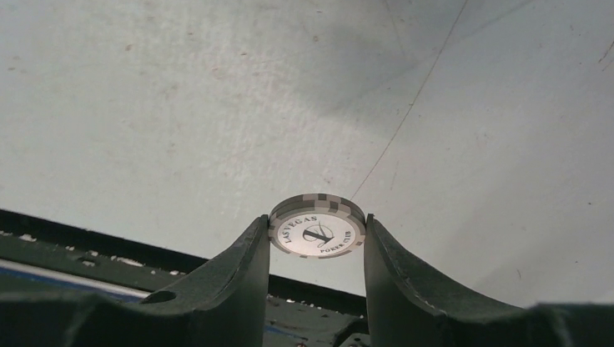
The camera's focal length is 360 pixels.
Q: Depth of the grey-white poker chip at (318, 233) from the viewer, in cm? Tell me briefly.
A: It's about 14.2 centimeters away.
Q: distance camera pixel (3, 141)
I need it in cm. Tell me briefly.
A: It's 21.8 centimeters away.
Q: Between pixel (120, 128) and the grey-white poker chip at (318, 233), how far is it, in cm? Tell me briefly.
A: That's roughly 13.3 centimeters.
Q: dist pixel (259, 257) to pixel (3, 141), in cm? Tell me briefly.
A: The distance is about 20.8 centimeters.
